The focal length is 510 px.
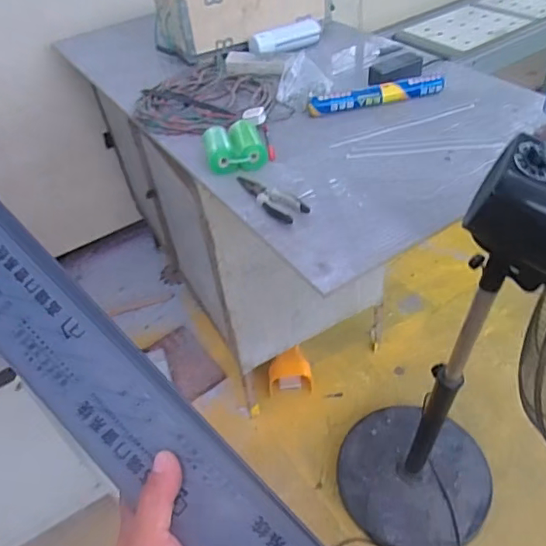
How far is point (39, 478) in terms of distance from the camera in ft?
4.612

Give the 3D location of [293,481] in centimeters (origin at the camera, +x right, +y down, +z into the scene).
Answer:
(6.3, 63.4, 156.5)

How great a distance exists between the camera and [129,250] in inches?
89.56

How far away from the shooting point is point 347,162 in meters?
1.013

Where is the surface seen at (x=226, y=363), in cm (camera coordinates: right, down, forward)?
(-16.5, 32.4, 184.1)

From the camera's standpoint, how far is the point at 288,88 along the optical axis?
119.3 cm

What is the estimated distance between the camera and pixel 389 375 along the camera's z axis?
1.804 meters

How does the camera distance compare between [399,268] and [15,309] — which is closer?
[15,309]

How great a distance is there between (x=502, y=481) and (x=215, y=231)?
3.876 ft

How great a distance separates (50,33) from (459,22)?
1.461 meters

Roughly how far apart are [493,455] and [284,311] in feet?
2.716

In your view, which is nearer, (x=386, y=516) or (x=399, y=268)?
(x=386, y=516)

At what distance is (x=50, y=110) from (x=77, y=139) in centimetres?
14.8

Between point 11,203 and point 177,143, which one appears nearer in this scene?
point 177,143

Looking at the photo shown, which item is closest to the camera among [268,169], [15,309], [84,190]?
[15,309]

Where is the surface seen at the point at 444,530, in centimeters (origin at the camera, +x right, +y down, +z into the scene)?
(44.8, 67.3, 134.6)

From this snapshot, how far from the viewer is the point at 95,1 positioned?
1.855m

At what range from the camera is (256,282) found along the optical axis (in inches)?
51.15

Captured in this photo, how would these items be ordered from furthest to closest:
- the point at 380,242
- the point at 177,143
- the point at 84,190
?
1. the point at 84,190
2. the point at 177,143
3. the point at 380,242

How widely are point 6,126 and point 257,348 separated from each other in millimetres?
1285

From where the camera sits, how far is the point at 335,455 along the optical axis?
1.608m

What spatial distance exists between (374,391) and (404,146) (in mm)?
982

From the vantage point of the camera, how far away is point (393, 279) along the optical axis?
7.081 ft
